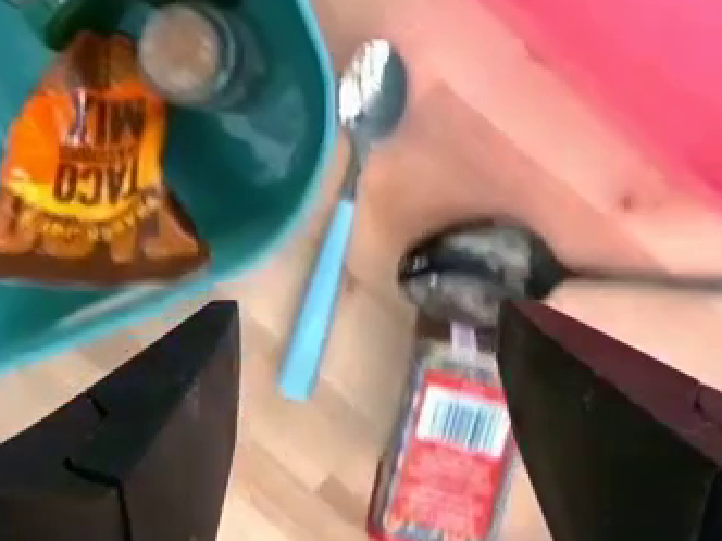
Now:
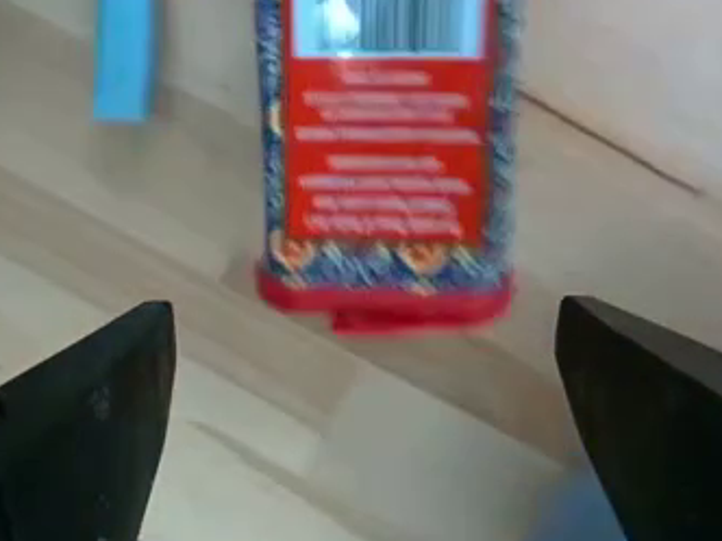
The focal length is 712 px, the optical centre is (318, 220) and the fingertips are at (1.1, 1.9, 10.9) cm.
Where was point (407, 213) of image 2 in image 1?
[451, 519]
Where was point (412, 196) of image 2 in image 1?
[455, 512]
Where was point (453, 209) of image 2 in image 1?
[473, 523]
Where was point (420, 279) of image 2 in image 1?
out of view
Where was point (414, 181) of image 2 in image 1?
[457, 505]
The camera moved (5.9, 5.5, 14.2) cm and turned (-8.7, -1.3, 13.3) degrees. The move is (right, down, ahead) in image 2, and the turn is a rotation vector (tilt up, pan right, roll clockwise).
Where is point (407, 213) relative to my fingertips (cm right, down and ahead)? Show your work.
Same point in image 1: (451, 519)
Lens distortion: small
Without the rotation = (451, 519) rotated by (8.7, 1.3, -13.3) degrees = (512, 363)
Shift in y = 363 - 213 = 150 px
Pixels from centre = 363 - 220 = 143 px
Depth = (focal length * move down - pixels from centre * move ahead) / shift = (712 * 5.5 - 143 * 14.2) / 150 = (3916 - 2030.6) / 150 = 1885.4 / 150 = 12.6 cm
Right of the camera = (x - centre x) * depth / focal length = (407 - 318) * 12.6 / 712 = 1.6 cm
Down from the camera = (y - centre y) * depth / focal length = (213 - 220) * 12.6 / 712 = -0.1 cm
Offset = (right, down, depth) - fingertips = (1.6, -0.1, 12.6) - (1.1, 1.9, 10.9) = (0.5, -2.0, 1.7) cm
Between the fingers? no
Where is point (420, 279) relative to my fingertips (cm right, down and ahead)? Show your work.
Same point in image 1: out of view, so can't triangulate
Depth: about 13.7 cm
Right of the camera = (x - centre x) * depth / focal length = (420 - 318) * 13.7 / 712 = 2.0 cm
Down from the camera = (y - centre y) * depth / focal length = (279 - 220) * 13.7 / 712 = 1.1 cm
Offset = (right, down, depth) - fingertips = (2.0, 1.1, 13.7) - (1.1, 1.9, 10.9) = (0.9, -0.8, 2.8) cm
Between the fingers? no
